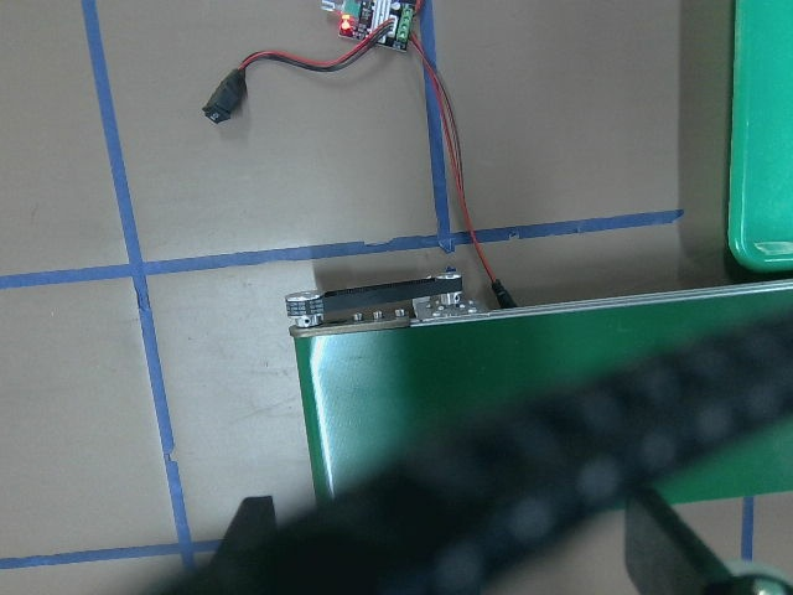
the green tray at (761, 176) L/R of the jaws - right
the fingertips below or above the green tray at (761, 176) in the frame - below
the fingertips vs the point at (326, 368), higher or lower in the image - lower
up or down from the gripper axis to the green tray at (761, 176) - up
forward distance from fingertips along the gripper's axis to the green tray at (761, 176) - 29.2 centimetres
